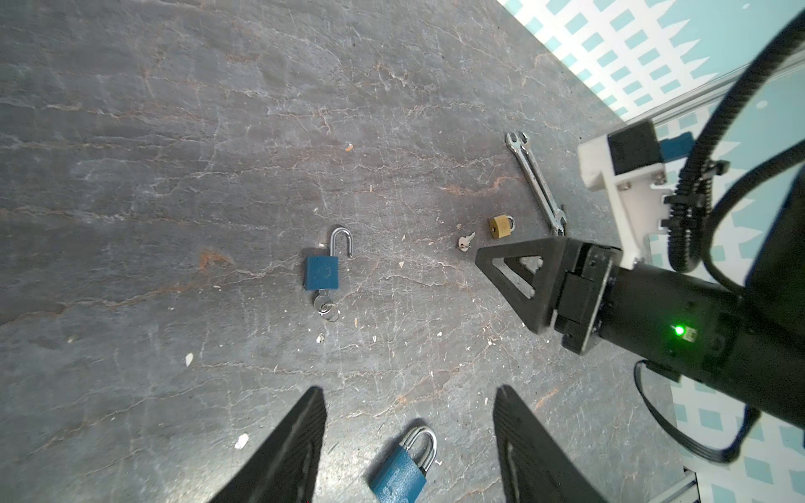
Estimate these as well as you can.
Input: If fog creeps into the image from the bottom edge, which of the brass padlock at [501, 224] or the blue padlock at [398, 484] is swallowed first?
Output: the blue padlock
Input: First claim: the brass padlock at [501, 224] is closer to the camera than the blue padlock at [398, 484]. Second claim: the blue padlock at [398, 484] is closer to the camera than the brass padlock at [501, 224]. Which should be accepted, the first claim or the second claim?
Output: the second claim
